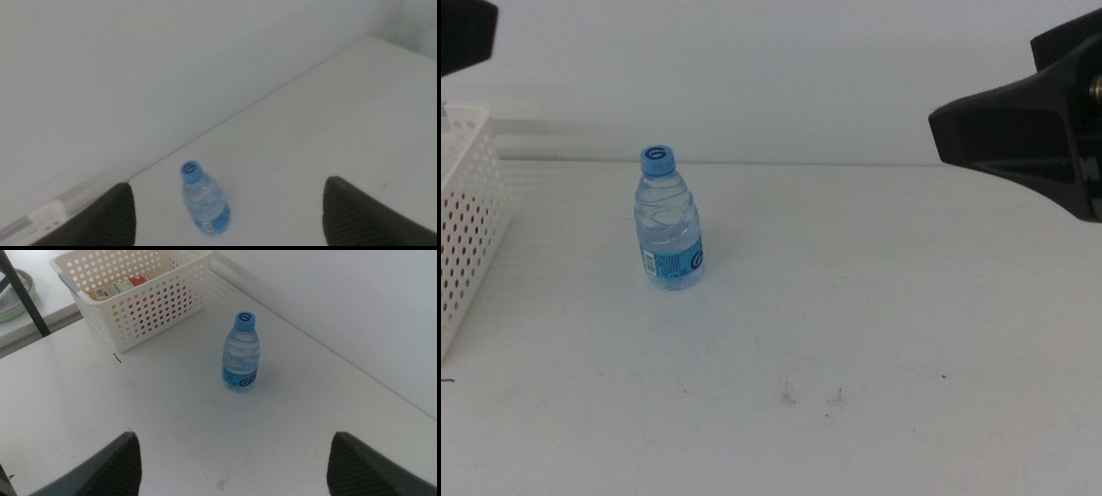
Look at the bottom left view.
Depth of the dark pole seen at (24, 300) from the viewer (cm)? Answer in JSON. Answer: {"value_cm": 59.9}
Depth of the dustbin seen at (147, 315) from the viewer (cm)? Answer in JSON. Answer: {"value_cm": 61.9}
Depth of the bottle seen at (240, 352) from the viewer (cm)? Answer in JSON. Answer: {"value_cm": 50.4}
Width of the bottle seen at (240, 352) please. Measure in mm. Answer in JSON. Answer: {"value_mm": 61}
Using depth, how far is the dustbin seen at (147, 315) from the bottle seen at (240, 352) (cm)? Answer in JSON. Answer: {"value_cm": 22.7}
